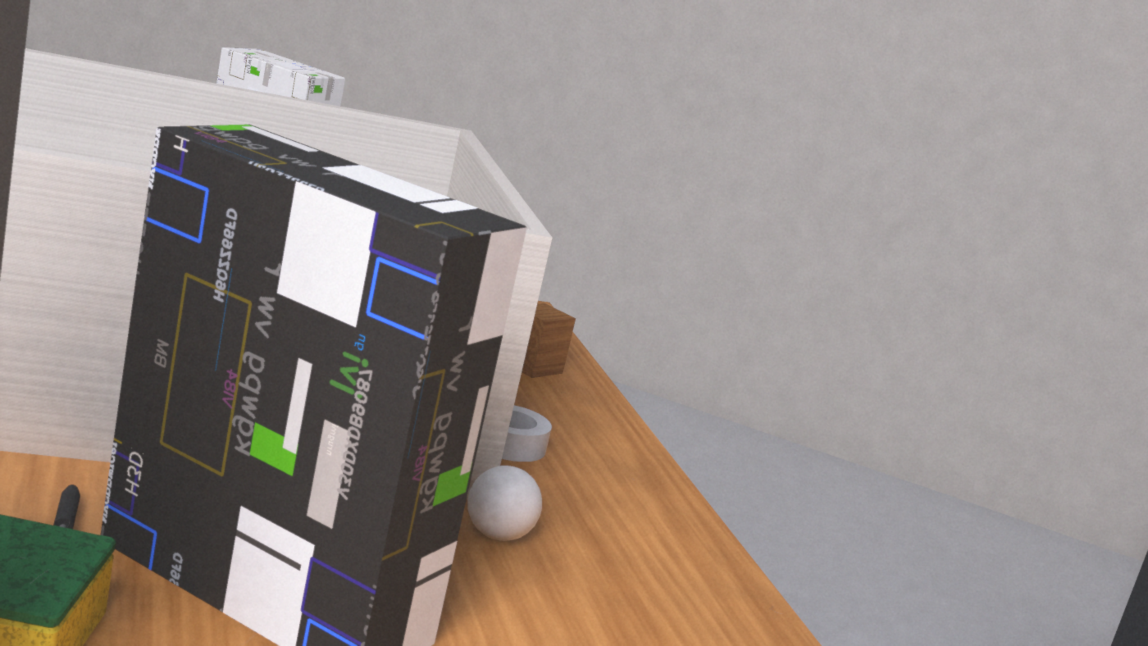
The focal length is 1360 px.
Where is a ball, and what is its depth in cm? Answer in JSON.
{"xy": [504, 502], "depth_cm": 76.2}
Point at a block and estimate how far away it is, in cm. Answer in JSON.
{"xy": [548, 342], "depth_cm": 105.9}
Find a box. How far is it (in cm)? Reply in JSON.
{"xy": [304, 385], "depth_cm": 60.0}
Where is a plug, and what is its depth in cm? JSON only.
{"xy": [67, 507], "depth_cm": 68.9}
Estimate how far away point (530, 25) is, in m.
3.706
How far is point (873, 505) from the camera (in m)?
3.379
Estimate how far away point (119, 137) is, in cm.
99.0
